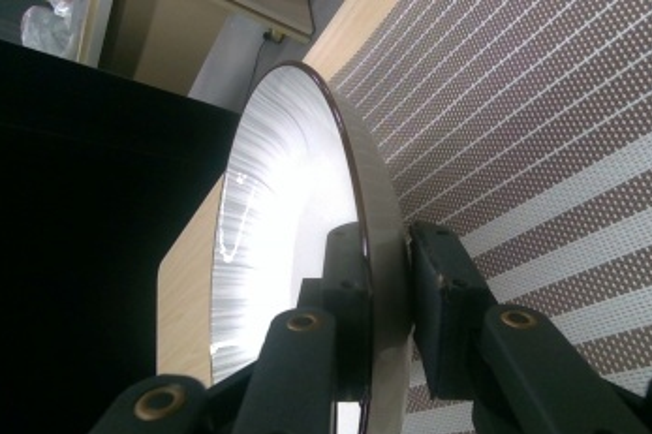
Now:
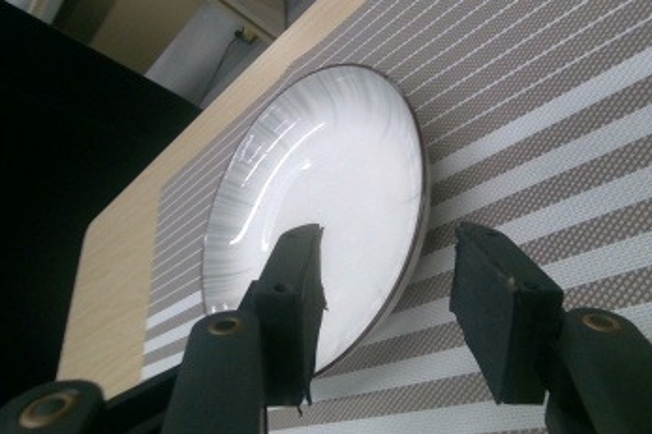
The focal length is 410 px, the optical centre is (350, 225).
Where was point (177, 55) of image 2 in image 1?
[214, 68]
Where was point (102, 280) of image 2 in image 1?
[181, 321]
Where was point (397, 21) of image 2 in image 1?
[442, 21]
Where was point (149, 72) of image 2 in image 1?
[191, 91]
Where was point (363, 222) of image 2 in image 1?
hidden
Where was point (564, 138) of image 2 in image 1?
out of view
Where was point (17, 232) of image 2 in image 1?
[105, 266]
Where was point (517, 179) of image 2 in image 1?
[643, 222]
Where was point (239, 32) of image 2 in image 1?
[267, 34]
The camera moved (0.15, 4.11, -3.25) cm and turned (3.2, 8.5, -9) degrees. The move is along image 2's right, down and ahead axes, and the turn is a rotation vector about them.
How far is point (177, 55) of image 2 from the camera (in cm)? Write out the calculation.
Match in image 1: (214, 68)
Lens distortion: small
Corrected for the turn = (214, 68) rotated by (-3.2, -8.5, 9) degrees = (173, 61)
Shift in y = 61 - 55 = 6 px, too small to triangulate
Depth ≈ 172.2 cm
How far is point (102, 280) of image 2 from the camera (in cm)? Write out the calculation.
Match in image 1: (181, 321)
Lens distortion: small
Corrected for the turn = (181, 321) rotated by (-3.2, -8.5, 9) degrees = (85, 319)
Shift in y = 319 - 280 = 39 px
Pixels from centre = 319 - 225 = 94 px
Depth = (focal length * move down - pixels from centre * move ahead) / shift = (410 * 4.11 - 94 * (-3.25)) / 39 = (1685.1 - (-305.5)) / 39 = 1990.6 / 39 = 51.0 cm
